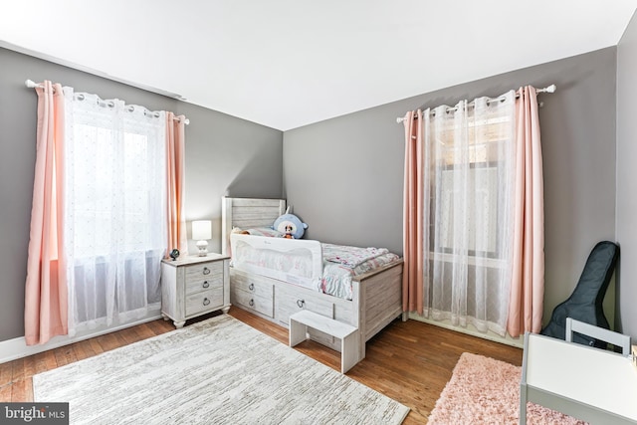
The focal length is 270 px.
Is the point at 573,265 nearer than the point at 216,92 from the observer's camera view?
Yes

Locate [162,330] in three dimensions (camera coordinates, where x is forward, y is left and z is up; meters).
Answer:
(2.67, 1.56, -1.19)

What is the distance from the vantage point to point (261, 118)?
382cm

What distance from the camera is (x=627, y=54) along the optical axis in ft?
6.00

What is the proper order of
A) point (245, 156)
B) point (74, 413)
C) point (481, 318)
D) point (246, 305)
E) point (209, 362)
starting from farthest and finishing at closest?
point (245, 156)
point (246, 305)
point (481, 318)
point (209, 362)
point (74, 413)

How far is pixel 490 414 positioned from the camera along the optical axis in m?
1.58

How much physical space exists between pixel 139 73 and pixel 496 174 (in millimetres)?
3431

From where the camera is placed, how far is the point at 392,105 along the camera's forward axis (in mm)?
3162

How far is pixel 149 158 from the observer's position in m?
2.82

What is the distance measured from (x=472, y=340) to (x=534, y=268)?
88cm

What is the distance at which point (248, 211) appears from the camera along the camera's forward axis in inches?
150

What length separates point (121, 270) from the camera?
8.68 ft

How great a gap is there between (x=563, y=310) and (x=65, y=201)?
4.20 meters

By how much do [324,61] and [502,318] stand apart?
277 centimetres

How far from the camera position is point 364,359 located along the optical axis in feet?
7.18

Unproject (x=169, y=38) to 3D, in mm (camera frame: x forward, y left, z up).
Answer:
(1975, 1104, 1292)

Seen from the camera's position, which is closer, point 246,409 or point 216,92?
point 246,409

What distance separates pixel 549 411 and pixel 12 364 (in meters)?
3.85

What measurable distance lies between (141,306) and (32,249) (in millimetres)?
1049

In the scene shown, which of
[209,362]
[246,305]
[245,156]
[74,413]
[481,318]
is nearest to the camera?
[74,413]

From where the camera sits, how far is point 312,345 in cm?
241

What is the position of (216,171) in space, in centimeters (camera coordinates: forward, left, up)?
(351, 135, 54)

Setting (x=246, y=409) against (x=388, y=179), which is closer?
(x=246, y=409)
